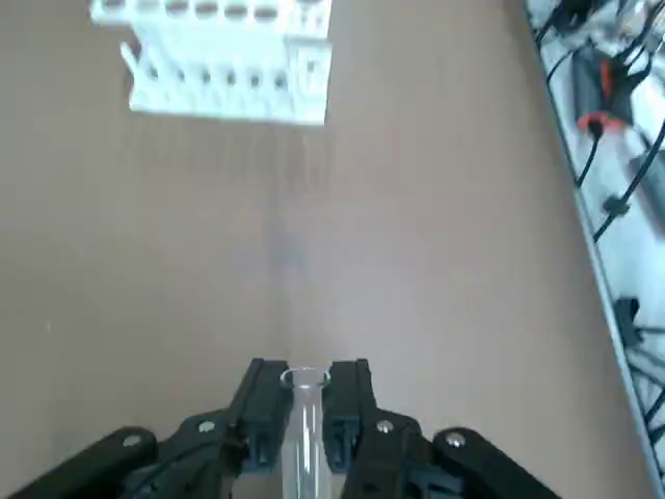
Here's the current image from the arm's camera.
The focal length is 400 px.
Prompt: Is point x=644, y=79 less than 30 cm from the camera?
A) No
B) Yes
Response: A

Prompt: Which one is farther, camera-wise: the rack @ x=224, y=57 or point x=584, y=436?
A) point x=584, y=436
B) the rack @ x=224, y=57
Response: B

Prompt: From this vantage point, how far off is point x=407, y=205?
A) 12.0 cm
B) 41.8 cm
C) 77.8 cm
D) 22.4 cm
Response: B

Prompt: Which sits in front relative to the camera, point x=466, y=145 or point x=73, y=357?
A) point x=73, y=357
B) point x=466, y=145
Response: A

Prompt: From the viewpoint of this shot, is point x=569, y=232 under 20 cm away?
A) Yes
B) No
Response: B

